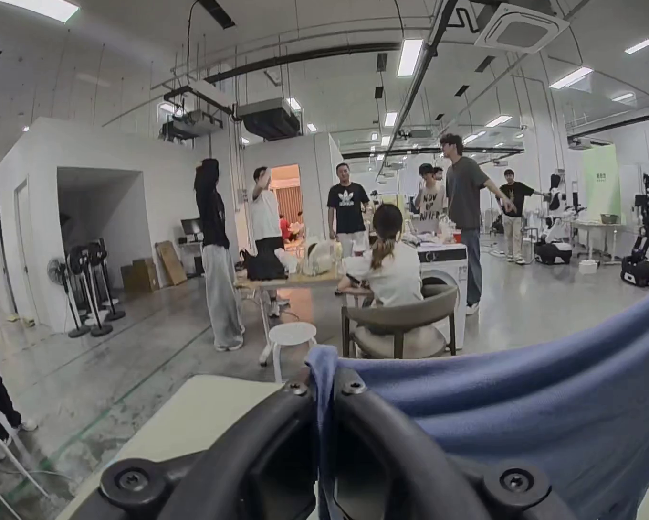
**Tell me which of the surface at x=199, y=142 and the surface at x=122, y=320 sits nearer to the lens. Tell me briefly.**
Going with the surface at x=122, y=320.

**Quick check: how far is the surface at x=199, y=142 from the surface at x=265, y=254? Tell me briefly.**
About 5.73 meters, straight-line.

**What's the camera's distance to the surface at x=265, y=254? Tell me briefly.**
2.03 meters or so.

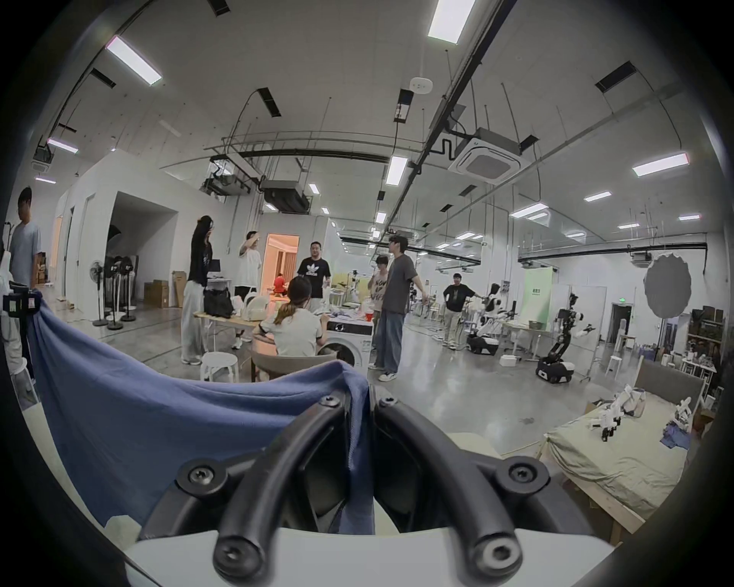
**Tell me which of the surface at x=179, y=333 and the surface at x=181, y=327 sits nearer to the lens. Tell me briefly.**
Going with the surface at x=181, y=327.

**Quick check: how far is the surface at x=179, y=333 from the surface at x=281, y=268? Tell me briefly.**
About 4.67 meters, straight-line.

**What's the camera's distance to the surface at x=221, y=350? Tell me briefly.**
2.63 meters or so.

